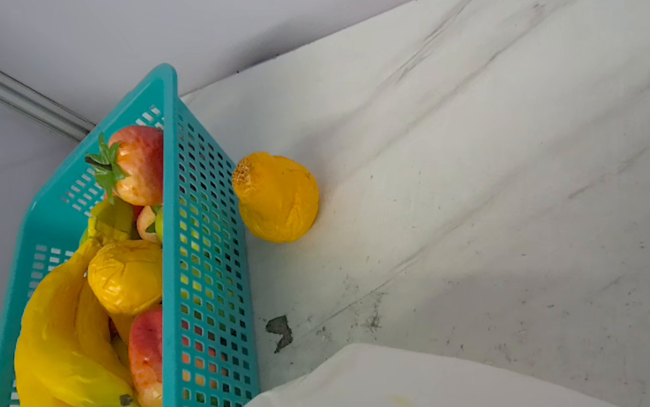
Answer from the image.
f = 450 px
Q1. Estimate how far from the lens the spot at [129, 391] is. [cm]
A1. 29.4

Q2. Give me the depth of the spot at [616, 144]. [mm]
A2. 250

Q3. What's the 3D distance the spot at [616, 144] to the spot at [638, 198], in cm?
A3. 3.3

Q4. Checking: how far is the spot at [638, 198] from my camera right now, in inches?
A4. 9.2

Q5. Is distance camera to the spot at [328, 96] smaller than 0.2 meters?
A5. no

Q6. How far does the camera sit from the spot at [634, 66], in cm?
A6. 26.1

